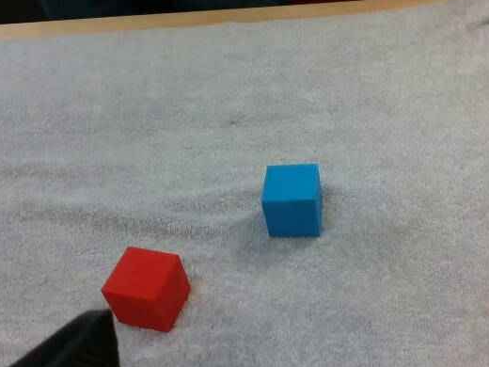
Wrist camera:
Getting the red cube at (147, 288) to the blue cube at (291, 201) means moving it which way on screen, right or left?
Answer:
Right
In the displayed image, does the red cube at (147, 288) lie down or up relative to the blue cube at (291, 201)?
Answer:
Down
Can you confirm whether the red cube at (147, 288) is wider than 3 centimetres?
Answer:
Yes
Is the blue cube at (291, 201) too big across to fit between gripper fingers set to 2 centimetres?
Answer:
Yes
